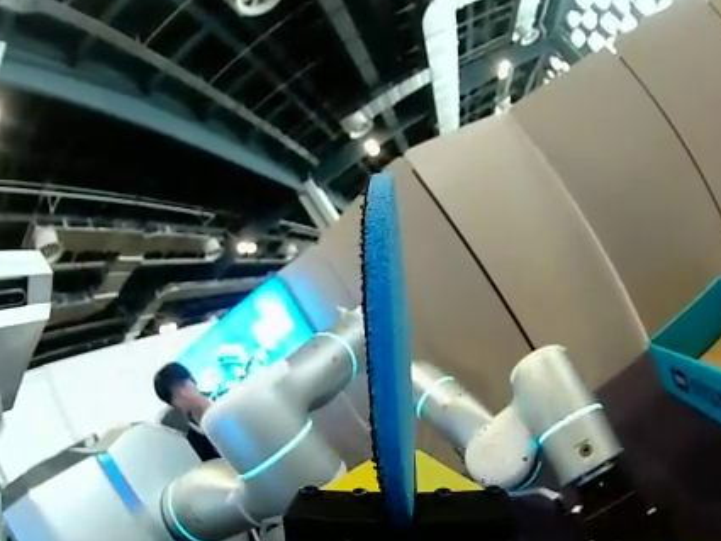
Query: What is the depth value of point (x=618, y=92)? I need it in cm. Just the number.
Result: 139.7
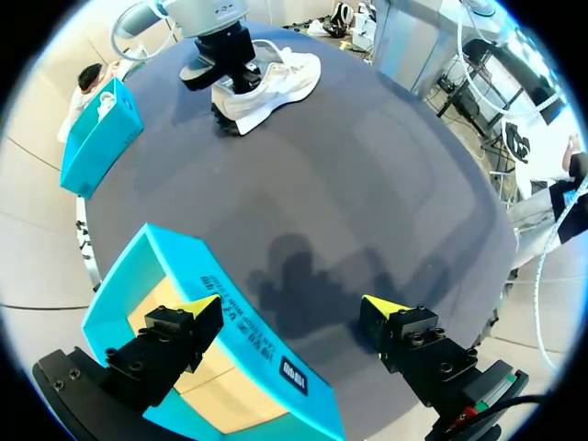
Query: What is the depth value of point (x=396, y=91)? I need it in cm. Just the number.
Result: 37.6
